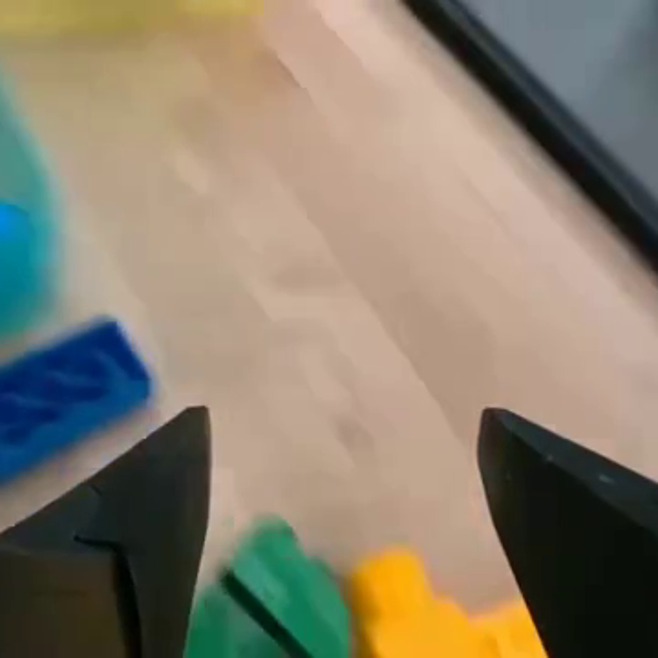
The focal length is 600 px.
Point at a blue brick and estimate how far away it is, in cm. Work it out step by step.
Location: (22, 410)
Edge pixels: (28, 355), (72, 443)
Size in the image = sqrt((72 - 28)**2 + (443 - 355)**2) = 98 px
True size ~ 3.4 cm
Distance = focal length * true size / size in the image = 600 * 3.4 / 98 = 20.8 cm
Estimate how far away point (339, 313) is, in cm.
26.5
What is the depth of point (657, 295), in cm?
30.4
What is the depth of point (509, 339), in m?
0.274
